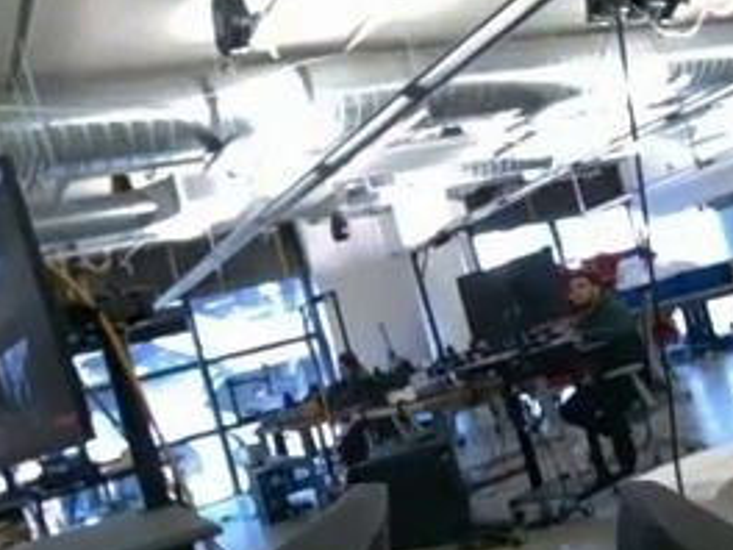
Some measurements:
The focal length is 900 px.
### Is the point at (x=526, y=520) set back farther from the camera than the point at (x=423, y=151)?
no

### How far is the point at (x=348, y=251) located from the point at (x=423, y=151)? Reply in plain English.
Just about 0.78 m.

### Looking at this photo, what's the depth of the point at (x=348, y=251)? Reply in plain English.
About 5.56 m from the camera.

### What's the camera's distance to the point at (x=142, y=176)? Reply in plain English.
Close to 5.49 m.

